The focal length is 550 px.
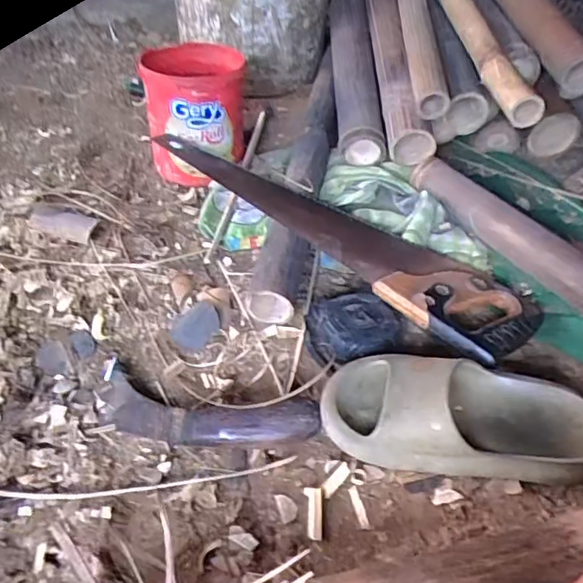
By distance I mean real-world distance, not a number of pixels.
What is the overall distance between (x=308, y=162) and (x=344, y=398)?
360mm

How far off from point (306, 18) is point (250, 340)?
1.879 ft

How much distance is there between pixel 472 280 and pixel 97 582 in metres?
0.460

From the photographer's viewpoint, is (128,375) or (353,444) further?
(128,375)

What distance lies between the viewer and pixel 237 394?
0.549 meters

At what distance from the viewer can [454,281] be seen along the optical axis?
601 millimetres

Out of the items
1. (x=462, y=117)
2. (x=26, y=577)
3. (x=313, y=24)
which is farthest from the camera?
(x=313, y=24)

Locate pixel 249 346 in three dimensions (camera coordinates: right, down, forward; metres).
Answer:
(-0.044, 0.058, 0.580)

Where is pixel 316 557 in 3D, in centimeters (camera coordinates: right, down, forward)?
(2.0, 21.0, 43.5)

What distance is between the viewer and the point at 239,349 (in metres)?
0.581

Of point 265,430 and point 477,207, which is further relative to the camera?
point 477,207

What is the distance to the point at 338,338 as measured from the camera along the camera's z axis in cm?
54.3

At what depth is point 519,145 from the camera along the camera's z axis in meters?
0.846

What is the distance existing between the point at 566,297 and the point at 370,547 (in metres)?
0.349

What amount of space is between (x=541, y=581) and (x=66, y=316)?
0.504 meters

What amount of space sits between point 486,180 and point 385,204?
0.179 meters

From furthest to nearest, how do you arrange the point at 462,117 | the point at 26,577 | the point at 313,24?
the point at 313,24, the point at 462,117, the point at 26,577

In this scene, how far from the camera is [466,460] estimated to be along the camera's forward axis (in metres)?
0.460

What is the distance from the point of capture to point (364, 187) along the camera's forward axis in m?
0.710

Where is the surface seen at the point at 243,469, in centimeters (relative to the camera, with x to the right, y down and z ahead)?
(-4.3, 16.0, 49.2)

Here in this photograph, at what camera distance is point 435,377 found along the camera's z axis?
47.7cm

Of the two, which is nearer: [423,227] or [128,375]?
[128,375]

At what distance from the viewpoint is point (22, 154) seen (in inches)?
32.87
